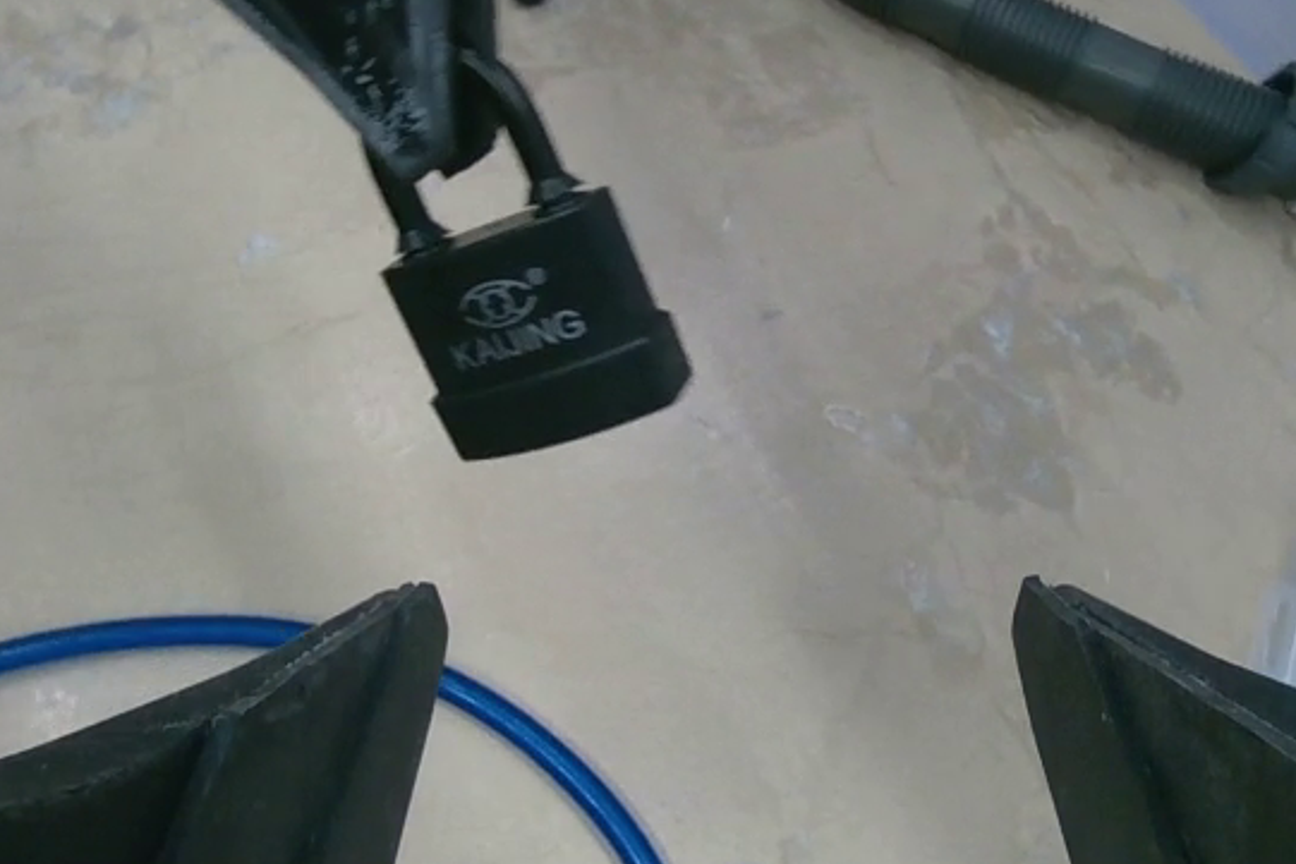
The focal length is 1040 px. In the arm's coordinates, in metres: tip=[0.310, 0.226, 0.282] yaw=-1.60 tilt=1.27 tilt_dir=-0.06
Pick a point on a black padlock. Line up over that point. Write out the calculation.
Black padlock: at (537, 326)
Going straight down, the gripper lands at: (652, 850)
Error right in the image ≈ -0.036 m
Error up in the image ≈ 0.078 m
Image right, in the arm's axes = (cos(yaw), sin(yaw)) = (cos(-1.60), sin(-1.60)) = (-0.029, -1.000)
Image up, in the arm's axes = (-sin(yaw), cos(yaw)) = (1.000, -0.029)
Move = error right · image right + error up · image up = -0.036 · (-0.029, -1.000) + 0.078 · (1.000, -0.029) = (0.079, 0.034) m
Target = tip + move = (0.310, 0.226) + (0.079, 0.034) = (0.389, 0.260) m
Length of the move = √(0.079² + 0.034²) = 0.086 m
Lined up before the move (within 0.02 m)? 0.086 ≥ 0.02, so no
